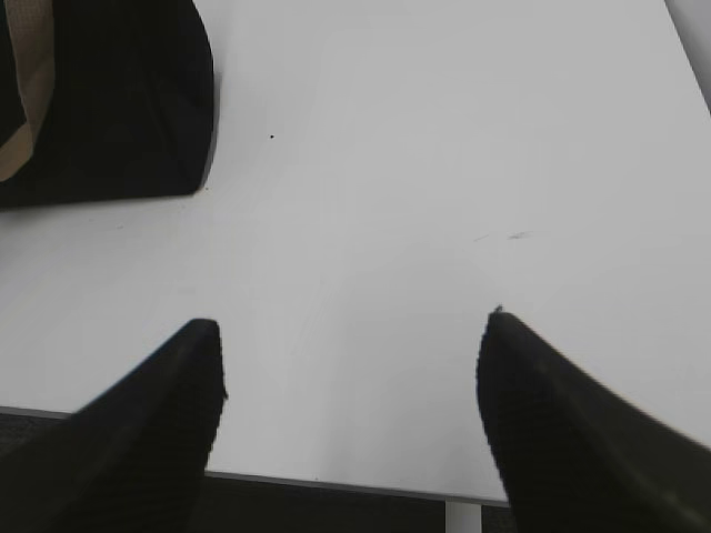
Per the wrist feed, pointing the jaws at the bag at pixel <123, 100> needs a move up.
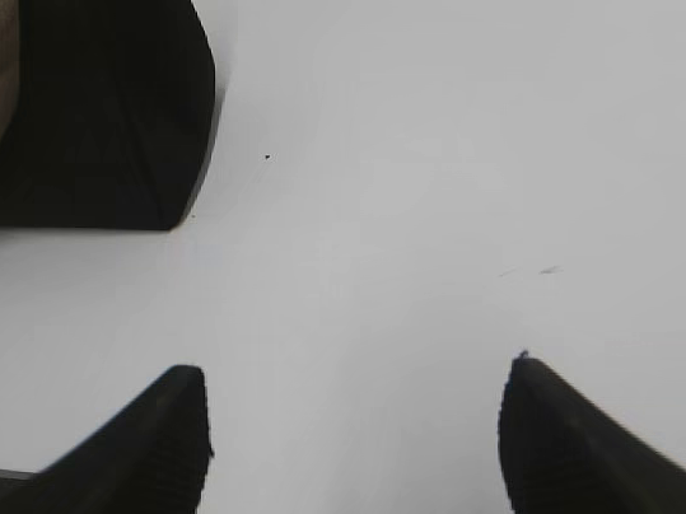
Per the wrist feed, pointing the jaws at the black bag at pixel <93, 116> needs a move up.
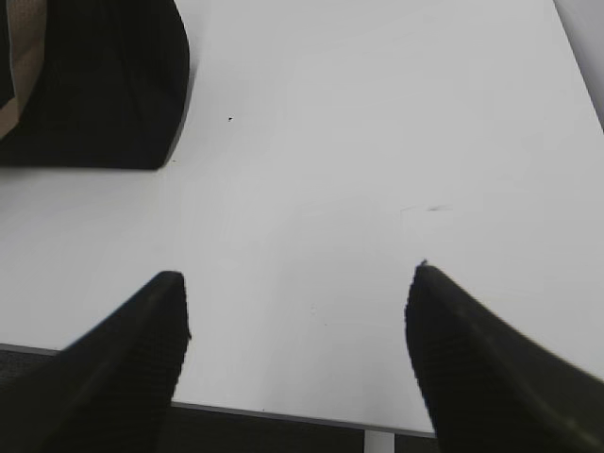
Per the wrist feed, pointing the jaws at the bag at pixel <95, 85> needs a move up.
